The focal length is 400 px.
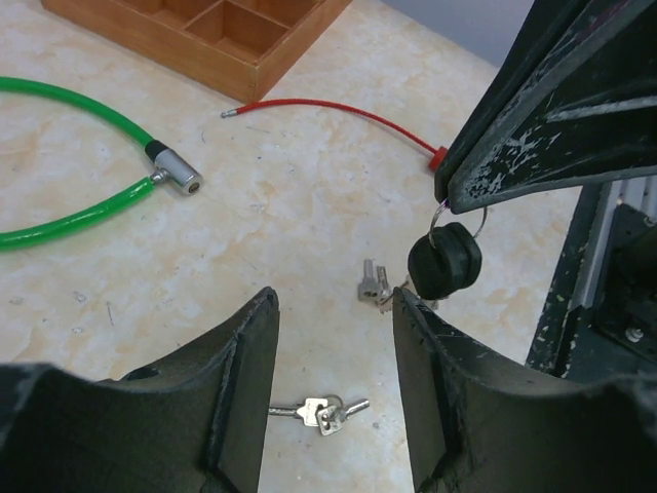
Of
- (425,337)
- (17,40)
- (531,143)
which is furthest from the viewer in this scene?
(17,40)

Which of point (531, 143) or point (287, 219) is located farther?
point (287, 219)

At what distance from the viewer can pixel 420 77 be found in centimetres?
53.7

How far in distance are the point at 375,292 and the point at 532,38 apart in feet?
0.800

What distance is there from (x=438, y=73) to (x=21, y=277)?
0.526 m

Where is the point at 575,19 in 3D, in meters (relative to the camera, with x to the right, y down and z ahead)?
(0.065, -0.062, 0.107)

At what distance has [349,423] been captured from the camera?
28.1cm

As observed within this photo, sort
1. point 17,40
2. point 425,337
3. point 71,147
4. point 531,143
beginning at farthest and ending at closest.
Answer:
1. point 17,40
2. point 71,147
3. point 531,143
4. point 425,337

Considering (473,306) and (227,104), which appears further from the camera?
(227,104)

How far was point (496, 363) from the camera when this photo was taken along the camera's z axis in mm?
80

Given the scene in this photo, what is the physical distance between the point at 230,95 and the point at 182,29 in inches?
2.93

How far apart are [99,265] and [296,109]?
0.847ft

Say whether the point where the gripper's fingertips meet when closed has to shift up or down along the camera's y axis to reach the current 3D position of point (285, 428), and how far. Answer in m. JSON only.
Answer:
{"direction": "down", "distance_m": 0.103}

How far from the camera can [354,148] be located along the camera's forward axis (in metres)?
0.432

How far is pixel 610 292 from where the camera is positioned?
0.394 m

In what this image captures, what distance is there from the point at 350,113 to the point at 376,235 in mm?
168

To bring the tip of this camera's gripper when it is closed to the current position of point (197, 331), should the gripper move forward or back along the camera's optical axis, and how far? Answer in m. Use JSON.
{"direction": "forward", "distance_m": 0.142}

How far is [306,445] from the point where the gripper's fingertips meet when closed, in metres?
0.165

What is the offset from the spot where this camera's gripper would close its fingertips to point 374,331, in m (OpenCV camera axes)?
(0.031, 0.049, 0.174)

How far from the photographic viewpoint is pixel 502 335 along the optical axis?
1.148ft

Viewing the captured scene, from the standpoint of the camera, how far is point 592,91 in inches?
4.51

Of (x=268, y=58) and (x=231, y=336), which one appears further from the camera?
(x=268, y=58)

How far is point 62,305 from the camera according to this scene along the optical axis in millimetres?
278

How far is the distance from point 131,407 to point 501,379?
56mm

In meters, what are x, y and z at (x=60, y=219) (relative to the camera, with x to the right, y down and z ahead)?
(-0.205, -0.021, 0.297)

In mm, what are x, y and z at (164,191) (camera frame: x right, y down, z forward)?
(-147, -48, 347)

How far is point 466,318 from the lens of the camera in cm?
35.0
